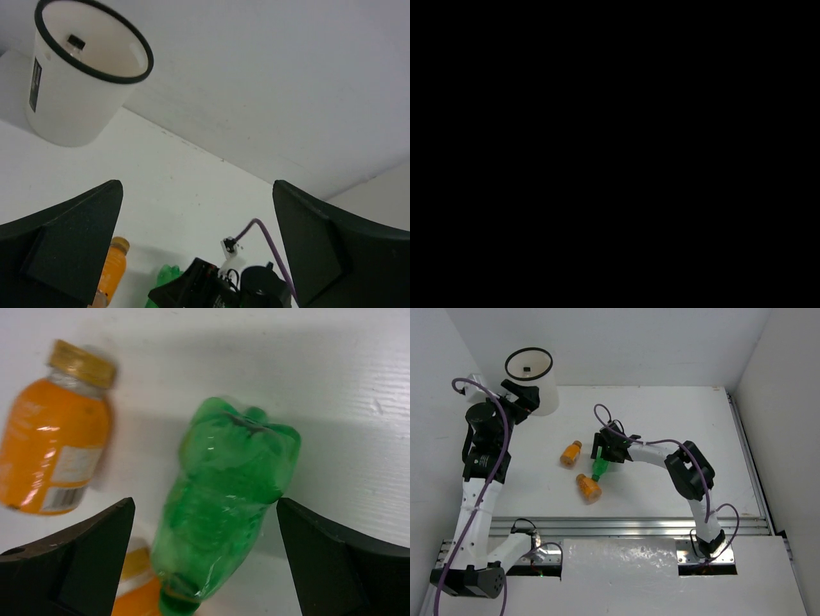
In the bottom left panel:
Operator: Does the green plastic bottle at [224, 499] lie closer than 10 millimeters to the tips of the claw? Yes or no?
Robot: No
